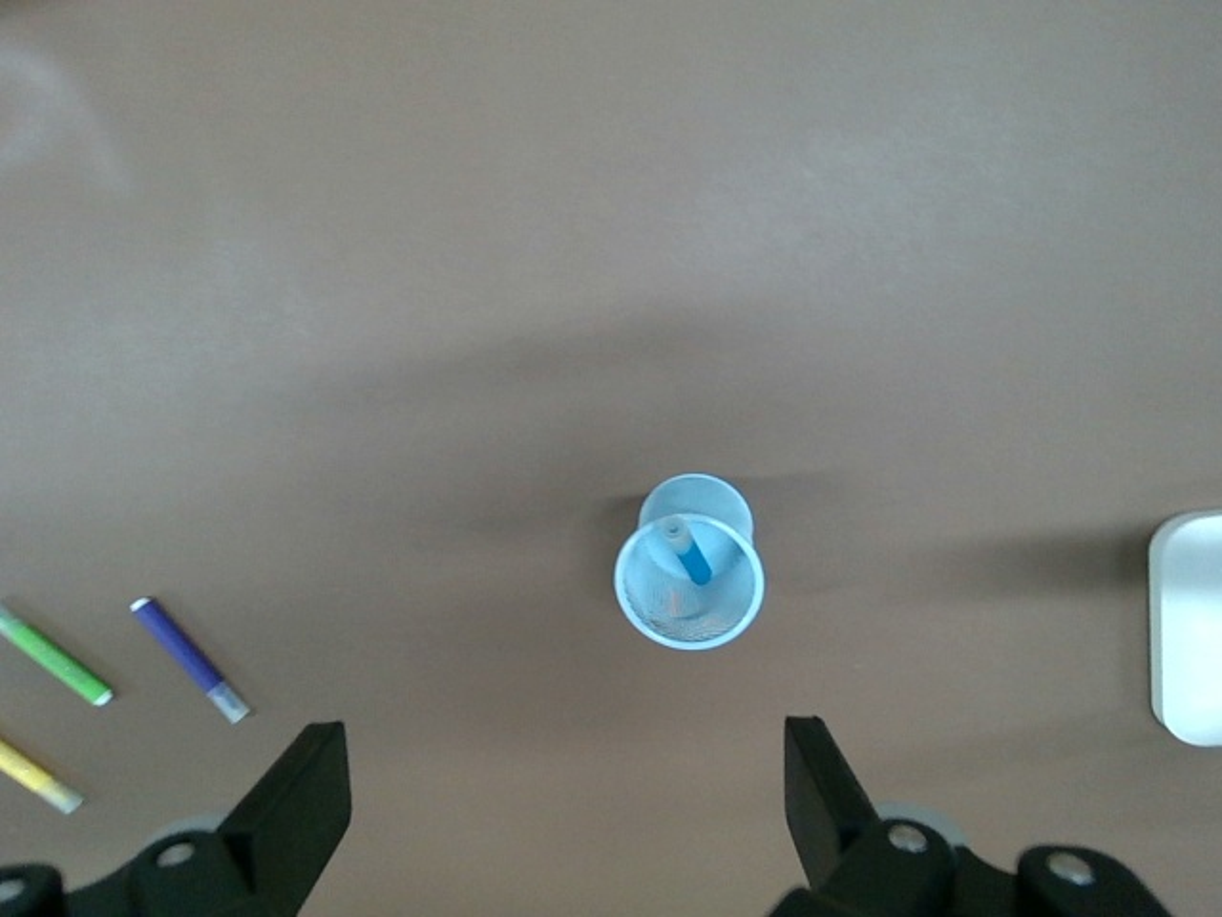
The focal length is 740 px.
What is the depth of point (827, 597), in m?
0.540
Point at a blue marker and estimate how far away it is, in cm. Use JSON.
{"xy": [146, 610], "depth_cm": 61.8}
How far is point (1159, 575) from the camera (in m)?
0.486
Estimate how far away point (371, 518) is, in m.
0.577
